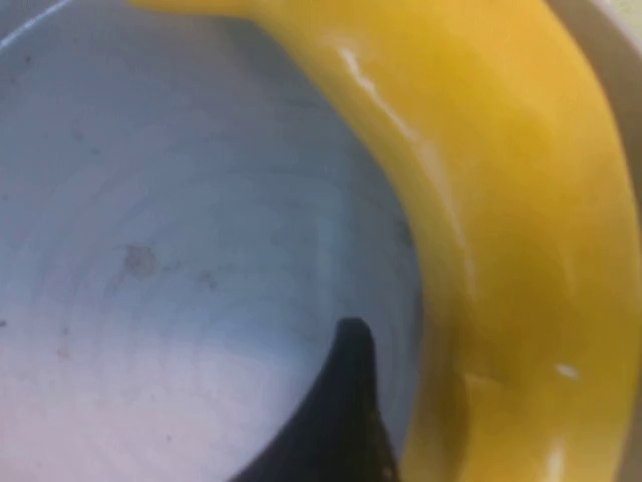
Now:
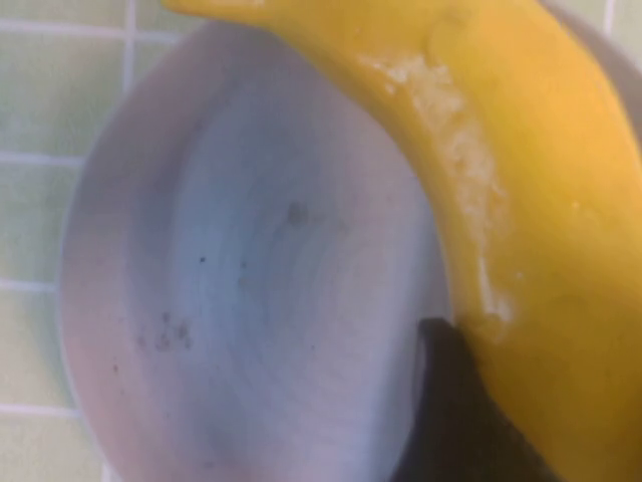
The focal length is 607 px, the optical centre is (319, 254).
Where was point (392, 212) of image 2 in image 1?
[281, 258]
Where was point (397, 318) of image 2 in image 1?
[289, 400]
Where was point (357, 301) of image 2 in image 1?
[232, 379]
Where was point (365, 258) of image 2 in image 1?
[243, 321]
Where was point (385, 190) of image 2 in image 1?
[270, 227]
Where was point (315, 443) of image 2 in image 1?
out of view
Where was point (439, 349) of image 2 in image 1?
on the gripper
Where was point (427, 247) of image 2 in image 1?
[331, 306]
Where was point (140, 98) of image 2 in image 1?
out of view
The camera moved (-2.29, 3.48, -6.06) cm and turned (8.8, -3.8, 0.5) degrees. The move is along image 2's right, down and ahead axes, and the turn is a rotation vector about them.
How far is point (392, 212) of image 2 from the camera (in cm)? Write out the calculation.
Match in image 1: (281, 258)
Lens distortion: small
With the camera's turn undone = (281, 258) rotated by (-8.8, 3.8, -0.5) degrees = (322, 352)
Parallax in y = 352 − 212 = 140 px
Pixels from centre = 352 − 254 = 98 px
Depth = (focal length × move down − pixels from centre × move ahead) / parallax = (607 × 3.48 − 98 × (-6.06)) / 140 = (2112.36 − (-593.88)) / 140 = 2706.24 / 140 = 19.3 cm
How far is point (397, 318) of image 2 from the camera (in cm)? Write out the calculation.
Match in image 1: (289, 400)
Lens distortion: small
With the camera's turn undone = (289, 400) rotated by (-8.8, 3.8, -0.5) degrees = (331, 503)
Parallax in y = 503 − 318 = 185 px
Pixels from centre = 503 − 254 = 249 px
Depth = (focal length × move down − pixels from centre × move ahead) / parallax = (607 × 3.48 − 249 × (-6.06)) / 185 = (2112.36 − (-1508.94)) / 185 = 3621.3 / 185 = 19.6 cm
